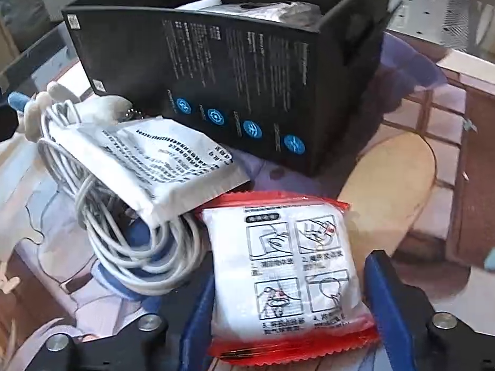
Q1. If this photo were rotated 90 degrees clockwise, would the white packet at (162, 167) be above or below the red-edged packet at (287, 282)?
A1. Above.

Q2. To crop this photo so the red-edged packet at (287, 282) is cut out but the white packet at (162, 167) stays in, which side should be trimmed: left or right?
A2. Right.

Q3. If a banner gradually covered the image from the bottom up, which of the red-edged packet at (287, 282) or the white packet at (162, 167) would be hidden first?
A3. The red-edged packet.

